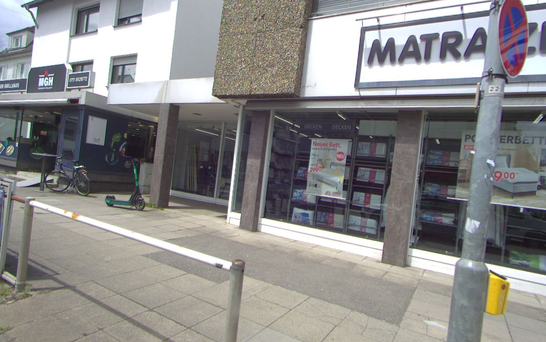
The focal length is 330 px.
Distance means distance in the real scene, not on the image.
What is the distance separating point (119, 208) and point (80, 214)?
1372 millimetres

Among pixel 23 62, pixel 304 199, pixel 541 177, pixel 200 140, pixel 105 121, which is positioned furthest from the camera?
pixel 23 62

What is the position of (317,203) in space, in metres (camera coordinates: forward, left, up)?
(7.71, -1.05, -0.75)

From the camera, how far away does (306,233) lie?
6980 millimetres

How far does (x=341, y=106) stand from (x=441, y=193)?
2605 millimetres

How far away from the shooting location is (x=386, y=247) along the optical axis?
594 centimetres

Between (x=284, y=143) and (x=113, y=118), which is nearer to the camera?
(x=284, y=143)

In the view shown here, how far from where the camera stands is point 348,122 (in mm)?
7591

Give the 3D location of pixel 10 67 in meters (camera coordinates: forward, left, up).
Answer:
(26.90, 21.74, 8.20)

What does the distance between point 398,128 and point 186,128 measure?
8.71m

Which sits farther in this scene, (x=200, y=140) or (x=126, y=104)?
(x=200, y=140)

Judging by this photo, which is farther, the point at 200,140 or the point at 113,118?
the point at 200,140

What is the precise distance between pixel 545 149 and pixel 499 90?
4606mm

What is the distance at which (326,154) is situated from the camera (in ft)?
23.0

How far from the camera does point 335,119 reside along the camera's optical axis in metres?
8.73

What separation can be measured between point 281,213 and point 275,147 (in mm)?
1789

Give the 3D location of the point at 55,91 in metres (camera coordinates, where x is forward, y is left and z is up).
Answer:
(11.34, 7.58, 2.67)

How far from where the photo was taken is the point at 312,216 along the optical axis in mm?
7776

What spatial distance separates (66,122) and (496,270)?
488 inches

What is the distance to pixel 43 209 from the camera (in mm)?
7398

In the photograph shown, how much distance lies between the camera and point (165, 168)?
9153 millimetres

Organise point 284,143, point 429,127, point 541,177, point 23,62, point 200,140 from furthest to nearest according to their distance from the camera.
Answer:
point 23,62 > point 200,140 > point 284,143 > point 429,127 > point 541,177

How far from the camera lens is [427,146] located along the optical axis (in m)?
6.68
